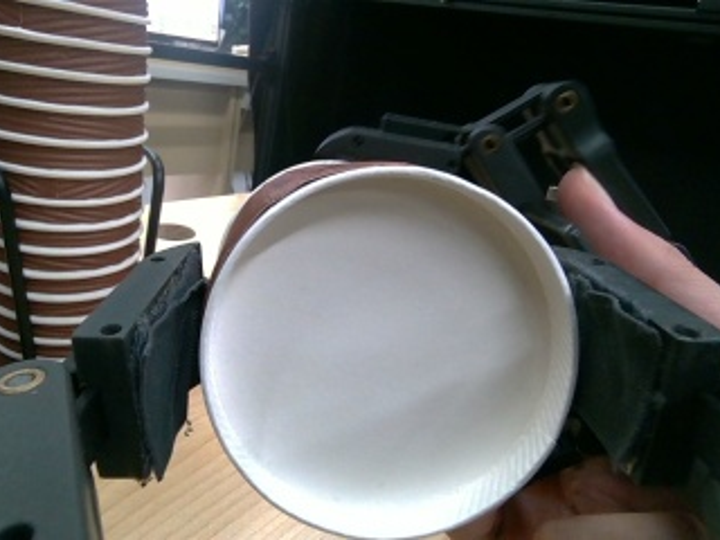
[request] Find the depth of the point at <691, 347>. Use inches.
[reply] 2.7 inches
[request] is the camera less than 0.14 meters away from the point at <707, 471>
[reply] Yes
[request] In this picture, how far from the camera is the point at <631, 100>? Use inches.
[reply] 43.4 inches
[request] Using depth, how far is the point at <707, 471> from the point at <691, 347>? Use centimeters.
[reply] 1.8 centimeters
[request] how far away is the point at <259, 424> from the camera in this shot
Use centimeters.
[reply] 8.5 centimeters
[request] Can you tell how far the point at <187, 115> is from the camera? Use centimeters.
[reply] 181.0 centimeters
